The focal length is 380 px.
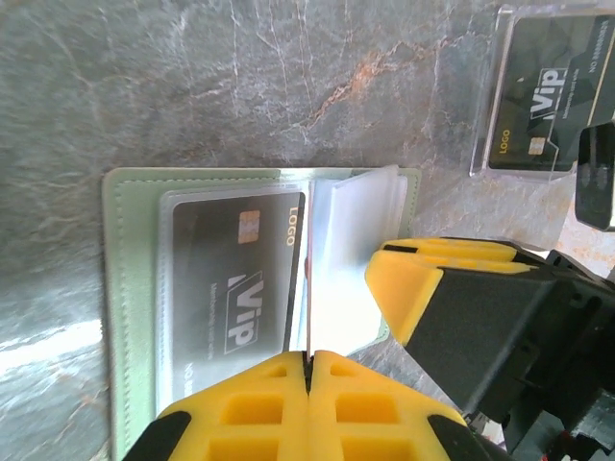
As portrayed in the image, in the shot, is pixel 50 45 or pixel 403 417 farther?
pixel 50 45

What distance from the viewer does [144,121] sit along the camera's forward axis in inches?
3.98

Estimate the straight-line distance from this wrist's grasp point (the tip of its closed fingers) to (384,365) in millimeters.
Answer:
184

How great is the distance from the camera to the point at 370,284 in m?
0.17

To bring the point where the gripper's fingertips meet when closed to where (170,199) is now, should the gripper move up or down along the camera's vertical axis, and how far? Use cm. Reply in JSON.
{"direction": "up", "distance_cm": 4.4}

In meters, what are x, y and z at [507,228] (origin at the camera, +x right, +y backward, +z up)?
(0.203, -0.372, 0.003)

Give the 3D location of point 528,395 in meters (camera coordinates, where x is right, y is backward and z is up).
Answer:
(0.086, -0.143, -0.062)

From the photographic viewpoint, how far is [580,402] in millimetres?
123

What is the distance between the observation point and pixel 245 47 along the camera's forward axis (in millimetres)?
115

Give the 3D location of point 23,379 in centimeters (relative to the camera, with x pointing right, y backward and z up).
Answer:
(-7.3, -9.9, -3.9)

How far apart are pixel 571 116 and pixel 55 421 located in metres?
0.30

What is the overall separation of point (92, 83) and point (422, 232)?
199 millimetres

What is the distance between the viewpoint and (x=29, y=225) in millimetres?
89

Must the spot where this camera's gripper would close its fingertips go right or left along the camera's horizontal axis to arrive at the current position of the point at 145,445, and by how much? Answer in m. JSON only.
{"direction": "left", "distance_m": 0.024}

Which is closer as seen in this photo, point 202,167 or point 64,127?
point 64,127

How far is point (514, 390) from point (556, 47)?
0.20m

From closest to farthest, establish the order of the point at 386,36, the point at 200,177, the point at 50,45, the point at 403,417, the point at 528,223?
the point at 403,417 → the point at 50,45 → the point at 200,177 → the point at 386,36 → the point at 528,223

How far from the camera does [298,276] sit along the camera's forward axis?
0.503 ft

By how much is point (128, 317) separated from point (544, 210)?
0.50 m

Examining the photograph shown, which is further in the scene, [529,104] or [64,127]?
[529,104]

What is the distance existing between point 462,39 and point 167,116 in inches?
6.95

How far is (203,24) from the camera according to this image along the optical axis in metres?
0.10

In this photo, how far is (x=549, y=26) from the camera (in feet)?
0.73

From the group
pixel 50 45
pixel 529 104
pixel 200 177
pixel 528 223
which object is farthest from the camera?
pixel 528 223

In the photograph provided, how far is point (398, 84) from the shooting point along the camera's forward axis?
6.94 inches

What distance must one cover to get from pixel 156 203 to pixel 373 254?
0.10 metres

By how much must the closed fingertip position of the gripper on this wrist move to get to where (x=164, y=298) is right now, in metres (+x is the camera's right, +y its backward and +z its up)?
(-0.043, -0.020, 0.015)
